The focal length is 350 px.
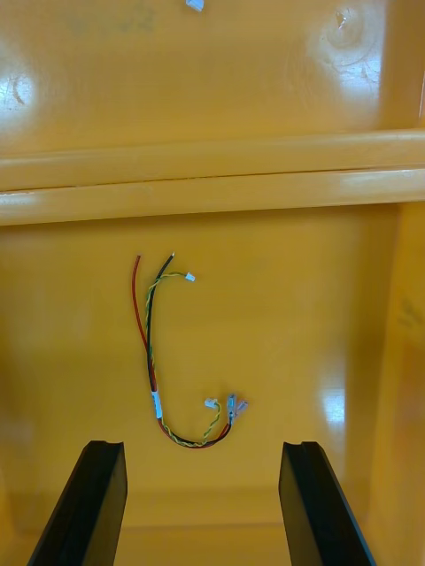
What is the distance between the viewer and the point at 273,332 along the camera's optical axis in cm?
24.5

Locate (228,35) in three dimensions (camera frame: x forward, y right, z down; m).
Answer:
(0.191, 0.013, -0.137)

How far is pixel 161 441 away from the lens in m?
0.273

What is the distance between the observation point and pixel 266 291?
0.236 meters

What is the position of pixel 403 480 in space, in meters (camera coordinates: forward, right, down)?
(0.245, 0.141, 0.141)

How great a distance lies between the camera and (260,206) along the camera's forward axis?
15.7 cm

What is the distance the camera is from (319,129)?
20.7 cm

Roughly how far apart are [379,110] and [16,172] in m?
0.200

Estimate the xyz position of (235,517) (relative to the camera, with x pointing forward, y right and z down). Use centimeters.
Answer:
(29.7, 2.7, 20.2)

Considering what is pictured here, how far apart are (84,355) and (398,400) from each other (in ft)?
0.734

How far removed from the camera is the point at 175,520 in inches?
11.72

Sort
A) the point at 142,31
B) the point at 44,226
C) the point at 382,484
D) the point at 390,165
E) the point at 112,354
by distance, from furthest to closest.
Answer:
1. the point at 382,484
2. the point at 112,354
3. the point at 44,226
4. the point at 142,31
5. the point at 390,165

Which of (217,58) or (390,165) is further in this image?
(217,58)

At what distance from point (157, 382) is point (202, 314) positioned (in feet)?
0.209

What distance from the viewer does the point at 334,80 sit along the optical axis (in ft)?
0.651

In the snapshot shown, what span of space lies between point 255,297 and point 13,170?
15.8 cm

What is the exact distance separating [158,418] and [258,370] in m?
0.085

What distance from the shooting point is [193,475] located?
283 millimetres

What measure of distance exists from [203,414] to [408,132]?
0.725 feet

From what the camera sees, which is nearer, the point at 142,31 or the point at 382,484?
the point at 142,31

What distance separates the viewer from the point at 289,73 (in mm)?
197

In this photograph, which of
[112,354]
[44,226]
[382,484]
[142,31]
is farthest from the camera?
[382,484]

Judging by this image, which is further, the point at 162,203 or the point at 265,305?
the point at 265,305
